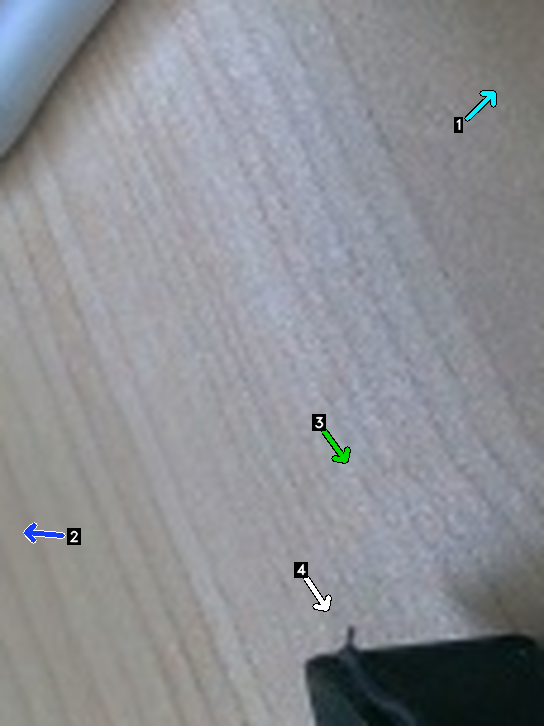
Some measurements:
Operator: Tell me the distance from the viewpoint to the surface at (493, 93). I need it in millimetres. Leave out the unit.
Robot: 104
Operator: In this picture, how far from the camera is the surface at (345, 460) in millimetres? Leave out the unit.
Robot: 113
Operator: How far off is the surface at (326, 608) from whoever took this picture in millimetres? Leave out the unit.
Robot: 114
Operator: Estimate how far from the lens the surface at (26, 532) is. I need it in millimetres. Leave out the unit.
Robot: 136
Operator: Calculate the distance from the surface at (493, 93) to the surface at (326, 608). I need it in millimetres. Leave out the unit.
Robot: 58
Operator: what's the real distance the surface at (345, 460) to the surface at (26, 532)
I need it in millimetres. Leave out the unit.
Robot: 48
